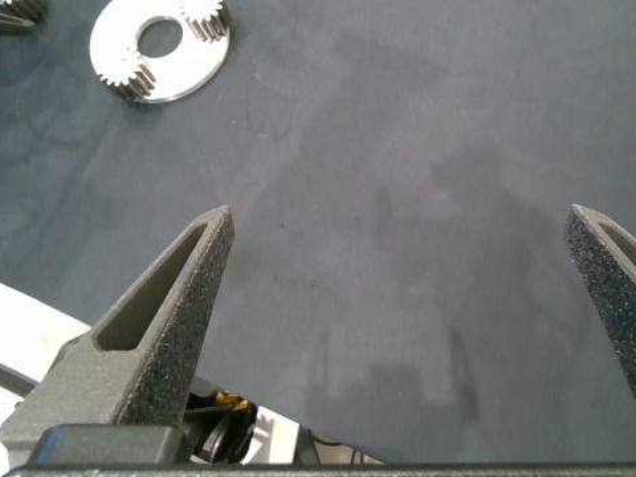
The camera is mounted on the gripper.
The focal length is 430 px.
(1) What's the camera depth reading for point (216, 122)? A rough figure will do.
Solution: 16 inches, roughly.
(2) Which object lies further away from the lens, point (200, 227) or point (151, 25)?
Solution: Point (151, 25) is more distant.
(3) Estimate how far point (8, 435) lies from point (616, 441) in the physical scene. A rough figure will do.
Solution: I get 15 inches.
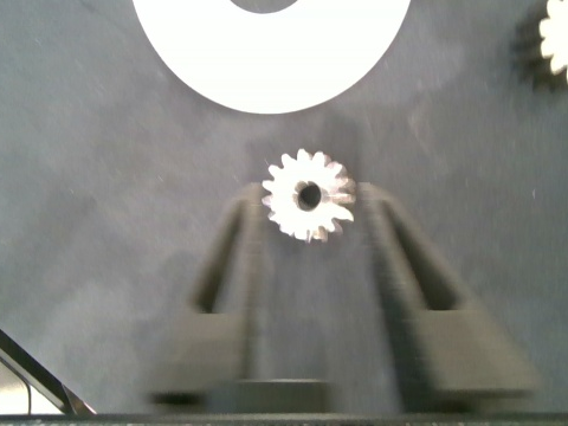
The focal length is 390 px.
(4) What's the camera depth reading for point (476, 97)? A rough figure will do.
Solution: 8 inches, roughly.
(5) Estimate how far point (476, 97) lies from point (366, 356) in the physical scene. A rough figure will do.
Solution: I get 6 inches.
